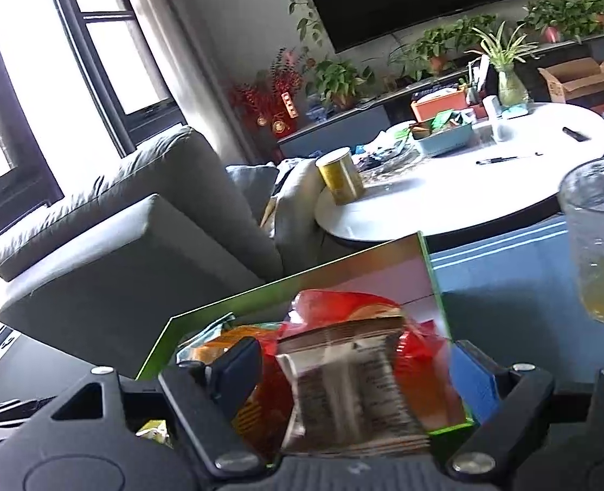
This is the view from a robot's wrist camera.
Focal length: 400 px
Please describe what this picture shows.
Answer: The picture shows a tilted view of a living room, with a green-edged box of packaged items between dark gripper jaws in the foreground and a grey sofa, a white-topped table and potted plants behind it.
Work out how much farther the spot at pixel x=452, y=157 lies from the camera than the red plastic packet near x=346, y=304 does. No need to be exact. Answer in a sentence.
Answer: The spot at pixel x=452, y=157 sits 64cm further back.
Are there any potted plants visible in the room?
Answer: Yes, potted plants are visible in the room.
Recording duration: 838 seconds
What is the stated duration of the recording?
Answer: 838 seconds
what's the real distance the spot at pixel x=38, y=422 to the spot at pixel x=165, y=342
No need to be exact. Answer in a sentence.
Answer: I get 35cm.
